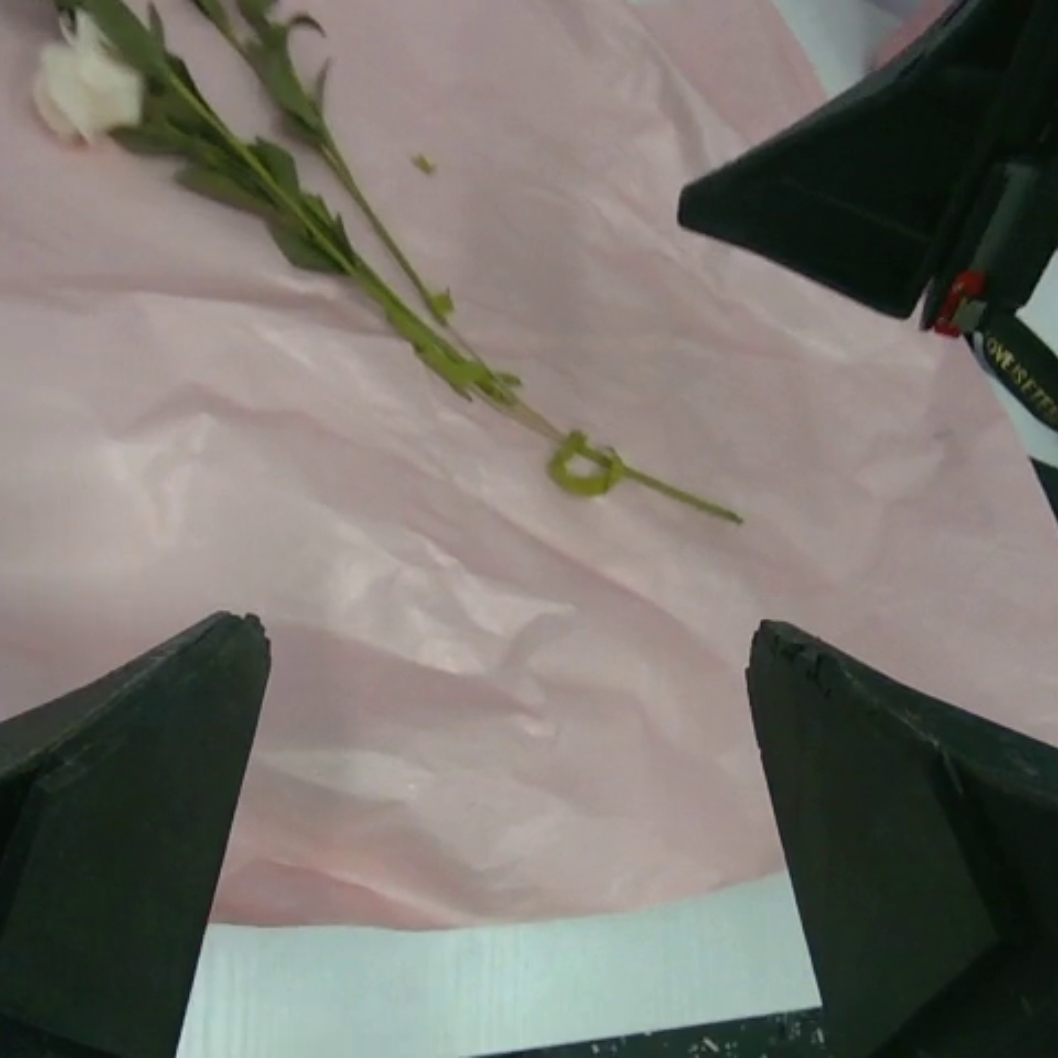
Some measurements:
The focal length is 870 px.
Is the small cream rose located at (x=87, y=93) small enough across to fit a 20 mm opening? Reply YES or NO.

NO

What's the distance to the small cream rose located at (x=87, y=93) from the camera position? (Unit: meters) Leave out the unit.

0.338

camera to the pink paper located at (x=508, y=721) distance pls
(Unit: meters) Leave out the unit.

0.348

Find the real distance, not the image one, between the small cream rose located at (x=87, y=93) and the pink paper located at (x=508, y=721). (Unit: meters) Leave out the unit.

0.300

